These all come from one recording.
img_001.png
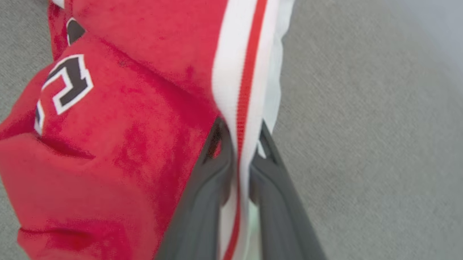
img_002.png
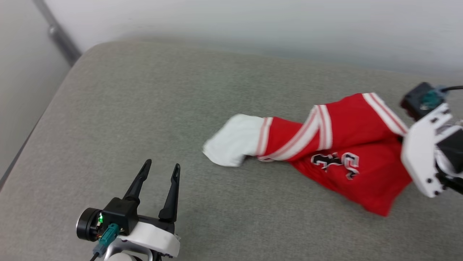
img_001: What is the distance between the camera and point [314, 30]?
Approximately 10.7 in.
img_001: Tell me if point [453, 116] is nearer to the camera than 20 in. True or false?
True.
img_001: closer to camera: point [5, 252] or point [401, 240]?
Point [5, 252].
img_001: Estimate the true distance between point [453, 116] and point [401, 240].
Approximately 6.8 in.
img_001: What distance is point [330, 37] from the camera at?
Approximately 10.9 in.
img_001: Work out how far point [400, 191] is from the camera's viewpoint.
Approximately 11.7 in.
